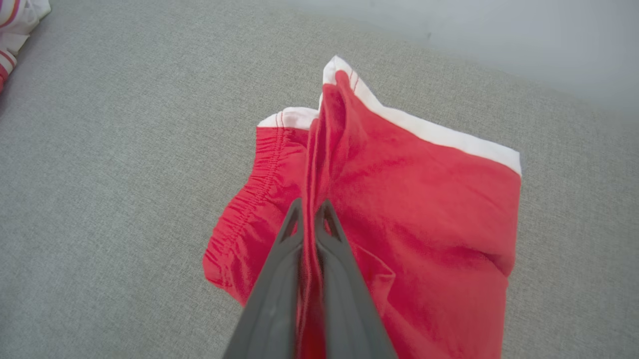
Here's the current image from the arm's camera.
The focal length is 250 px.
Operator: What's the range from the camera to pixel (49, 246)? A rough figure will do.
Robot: 19 cm
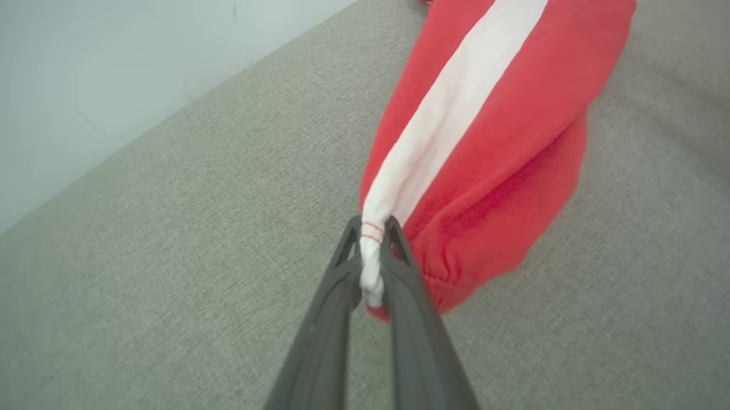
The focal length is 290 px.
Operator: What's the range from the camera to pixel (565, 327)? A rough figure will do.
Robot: 13 cm
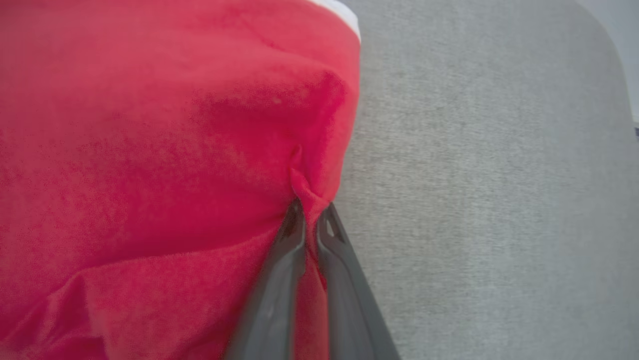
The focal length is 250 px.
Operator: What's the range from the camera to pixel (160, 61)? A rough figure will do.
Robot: 10 cm
